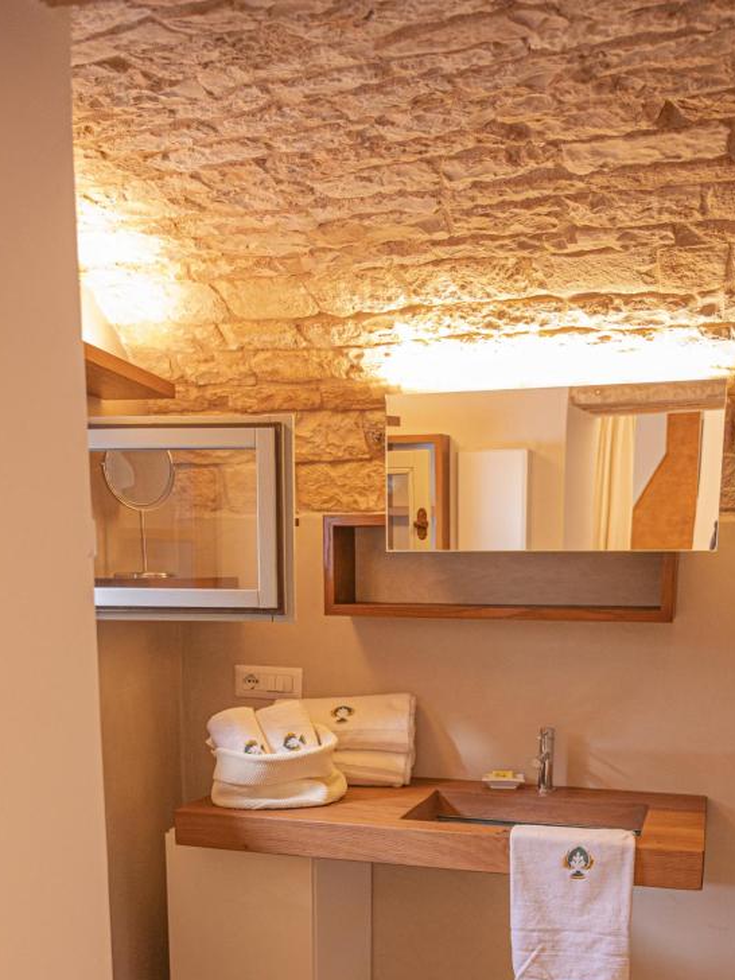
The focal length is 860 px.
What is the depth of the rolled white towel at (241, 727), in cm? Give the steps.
Edge pixels: (207, 730), (261, 730)
Real size ≈ 14.4 cm
Apparent size = 261 − 207 = 54 px
Distance from the camera = focal length × real size / apparent size = 860 × 14.4 / 54 = 229.3 cm
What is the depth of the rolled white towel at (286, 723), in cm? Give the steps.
Edge pixels: (278, 701), (298, 751)
Real size ≈ 14.3 cm
Apparent size = √((298 − 278)² + (751 − 701)²) = 54 px
Distance from the camera = focal length × real size / apparent size = 860 × 14.3 / 54 = 227.7 cm
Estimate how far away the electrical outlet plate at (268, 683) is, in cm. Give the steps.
Edge pixels: (234, 681), (303, 684)
Real size ≈ 21.0 cm
Apparent size = √((303 − 234)² + (684 − 681)²) = 69 px
Distance from the camera = focal length × real size / apparent size = 860 × 21.0 / 69 = 261.7 cm
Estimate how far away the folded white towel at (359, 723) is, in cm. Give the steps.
Edge pixels: (302, 702), (416, 702)
Real size ≈ 32.2 cm
Apparent size = 416 − 302 = 114 px
Distance from the camera = focal length × real size / apparent size = 860 × 32.2 / 114 = 242.9 cm
